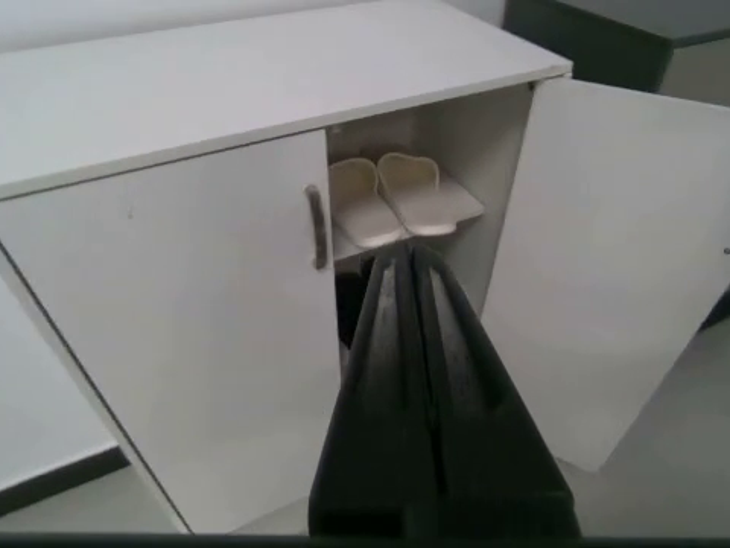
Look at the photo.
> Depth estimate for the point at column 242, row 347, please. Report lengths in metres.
approx. 0.477 metres
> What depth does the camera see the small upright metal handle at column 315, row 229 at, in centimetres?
approx. 42.5 centimetres
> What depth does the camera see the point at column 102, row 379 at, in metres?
approx. 0.420 metres
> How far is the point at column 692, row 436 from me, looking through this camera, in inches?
approx. 38.7 inches
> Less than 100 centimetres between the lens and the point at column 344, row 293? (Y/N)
Y
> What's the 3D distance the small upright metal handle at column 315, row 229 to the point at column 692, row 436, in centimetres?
approx. 96.3 centimetres
